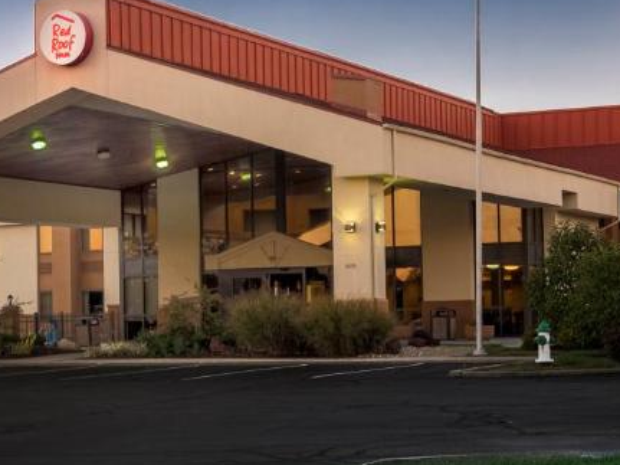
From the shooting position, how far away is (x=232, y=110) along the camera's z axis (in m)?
35.8

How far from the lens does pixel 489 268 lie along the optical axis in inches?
1795

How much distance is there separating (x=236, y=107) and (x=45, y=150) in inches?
372

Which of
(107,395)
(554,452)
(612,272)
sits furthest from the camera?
(612,272)

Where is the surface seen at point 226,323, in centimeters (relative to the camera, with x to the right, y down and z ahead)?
(-231, 250, 3610)

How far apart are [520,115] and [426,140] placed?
74.5ft

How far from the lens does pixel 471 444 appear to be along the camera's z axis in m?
14.0

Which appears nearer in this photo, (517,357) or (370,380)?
(370,380)

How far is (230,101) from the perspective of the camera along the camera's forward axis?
3582 centimetres

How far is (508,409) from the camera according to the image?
60.1 feet

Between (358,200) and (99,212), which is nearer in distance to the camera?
(358,200)

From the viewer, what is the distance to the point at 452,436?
1482 cm

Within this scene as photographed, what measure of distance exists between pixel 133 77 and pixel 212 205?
34.6ft

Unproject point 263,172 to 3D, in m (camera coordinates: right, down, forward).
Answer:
(-1.54, -2.02, 43.70)

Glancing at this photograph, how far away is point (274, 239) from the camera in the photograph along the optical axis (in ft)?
135

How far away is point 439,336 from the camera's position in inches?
1682

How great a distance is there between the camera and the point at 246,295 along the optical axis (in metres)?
36.0

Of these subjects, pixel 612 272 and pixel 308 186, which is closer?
pixel 612 272

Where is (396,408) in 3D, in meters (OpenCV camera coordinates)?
(1.25, 2.54, 18.94)

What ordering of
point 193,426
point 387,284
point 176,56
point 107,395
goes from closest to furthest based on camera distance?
point 193,426 → point 107,395 → point 176,56 → point 387,284

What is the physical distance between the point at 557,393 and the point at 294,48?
2436 centimetres

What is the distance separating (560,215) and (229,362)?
1730cm

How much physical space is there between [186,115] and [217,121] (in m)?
0.88
